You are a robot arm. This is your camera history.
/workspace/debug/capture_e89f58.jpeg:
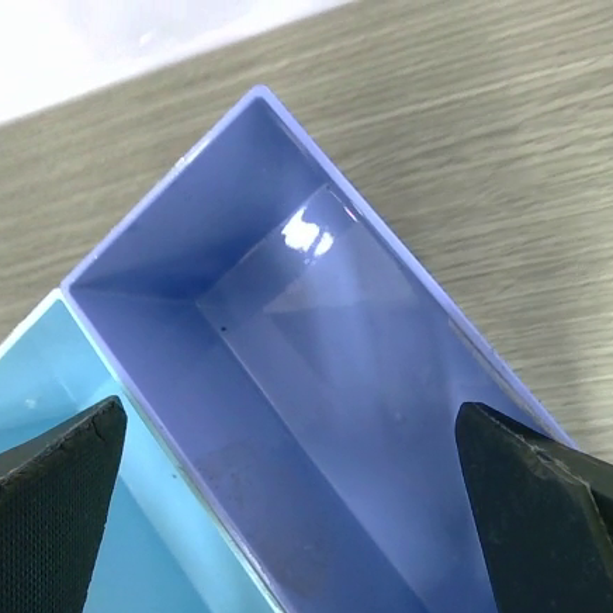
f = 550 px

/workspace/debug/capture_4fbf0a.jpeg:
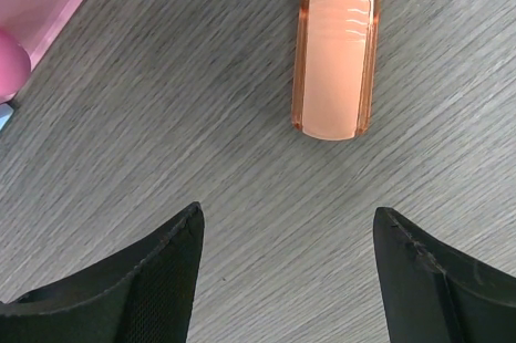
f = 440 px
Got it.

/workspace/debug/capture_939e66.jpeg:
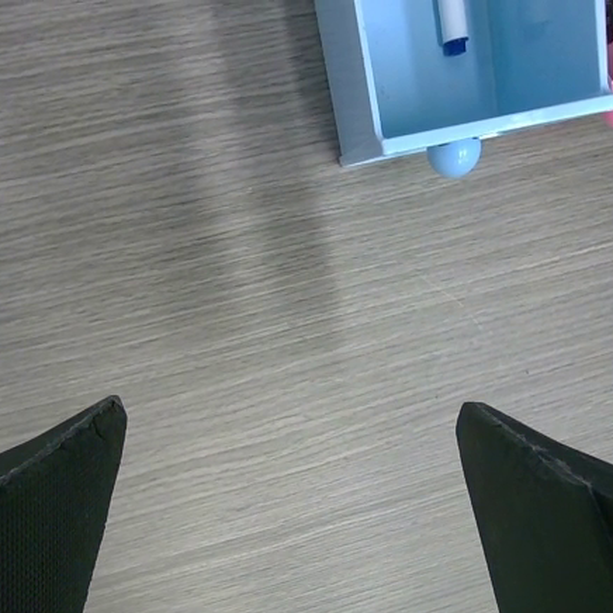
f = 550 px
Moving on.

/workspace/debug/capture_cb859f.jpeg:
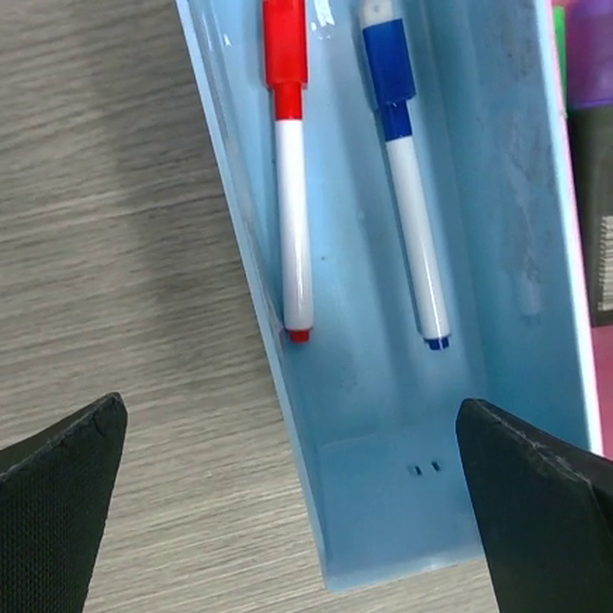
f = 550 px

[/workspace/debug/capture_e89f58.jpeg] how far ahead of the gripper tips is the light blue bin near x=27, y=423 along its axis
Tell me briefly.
The light blue bin near x=27, y=423: 23mm.
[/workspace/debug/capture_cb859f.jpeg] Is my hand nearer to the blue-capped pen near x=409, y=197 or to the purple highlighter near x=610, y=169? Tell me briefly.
closer: the blue-capped pen
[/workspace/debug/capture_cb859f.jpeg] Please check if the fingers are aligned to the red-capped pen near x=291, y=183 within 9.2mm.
No.
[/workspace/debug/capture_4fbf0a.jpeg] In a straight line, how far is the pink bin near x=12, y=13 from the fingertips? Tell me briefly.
101mm in a straight line.
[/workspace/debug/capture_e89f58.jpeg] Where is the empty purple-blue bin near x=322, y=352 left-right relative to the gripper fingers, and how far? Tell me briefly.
Looks like 8mm right.
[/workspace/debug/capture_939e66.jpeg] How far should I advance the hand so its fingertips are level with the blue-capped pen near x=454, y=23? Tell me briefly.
149mm.
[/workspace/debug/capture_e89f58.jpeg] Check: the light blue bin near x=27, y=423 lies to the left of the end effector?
Yes.
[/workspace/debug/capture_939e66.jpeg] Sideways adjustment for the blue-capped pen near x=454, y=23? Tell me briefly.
Approximately 61mm right.
